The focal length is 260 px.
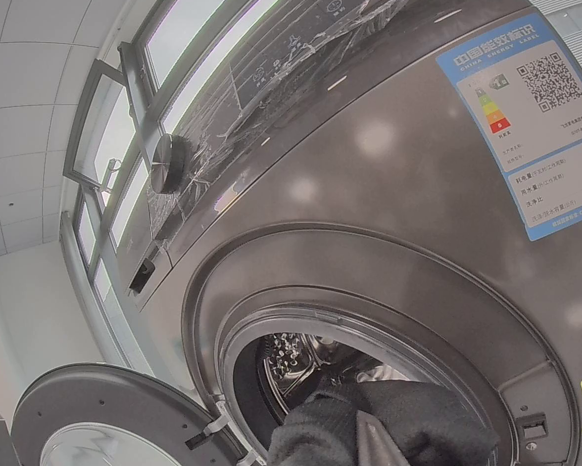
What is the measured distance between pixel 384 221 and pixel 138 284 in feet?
1.28

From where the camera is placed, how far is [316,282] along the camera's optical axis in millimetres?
190

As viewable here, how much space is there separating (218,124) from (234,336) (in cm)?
20.0

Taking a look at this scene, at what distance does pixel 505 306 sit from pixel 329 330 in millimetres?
123

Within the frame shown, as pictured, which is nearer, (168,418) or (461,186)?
(461,186)

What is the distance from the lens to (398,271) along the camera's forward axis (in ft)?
0.48

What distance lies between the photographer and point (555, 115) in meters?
0.08

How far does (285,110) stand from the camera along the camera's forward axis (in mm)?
169

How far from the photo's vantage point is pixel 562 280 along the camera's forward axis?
0.09 m

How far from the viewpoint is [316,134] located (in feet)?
0.53

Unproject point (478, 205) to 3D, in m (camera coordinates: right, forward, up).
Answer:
(0.095, 0.111, 0.018)

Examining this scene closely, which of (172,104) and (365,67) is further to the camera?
(172,104)

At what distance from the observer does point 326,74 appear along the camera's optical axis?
0.15 metres

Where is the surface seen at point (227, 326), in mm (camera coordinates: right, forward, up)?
(-71, 269, -99)

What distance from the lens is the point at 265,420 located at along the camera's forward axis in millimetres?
322

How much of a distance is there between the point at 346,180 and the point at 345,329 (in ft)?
0.34

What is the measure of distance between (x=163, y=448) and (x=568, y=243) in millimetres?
492

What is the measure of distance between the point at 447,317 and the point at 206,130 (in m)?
0.23

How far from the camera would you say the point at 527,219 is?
0.10 meters

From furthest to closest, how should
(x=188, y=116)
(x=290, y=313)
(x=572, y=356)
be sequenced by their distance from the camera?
(x=188, y=116)
(x=290, y=313)
(x=572, y=356)

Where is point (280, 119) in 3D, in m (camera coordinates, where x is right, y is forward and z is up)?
(-0.009, 0.172, 0.077)

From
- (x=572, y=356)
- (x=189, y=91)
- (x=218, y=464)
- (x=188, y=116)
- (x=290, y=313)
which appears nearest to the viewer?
(x=572, y=356)

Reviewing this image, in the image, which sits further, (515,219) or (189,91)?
(189,91)
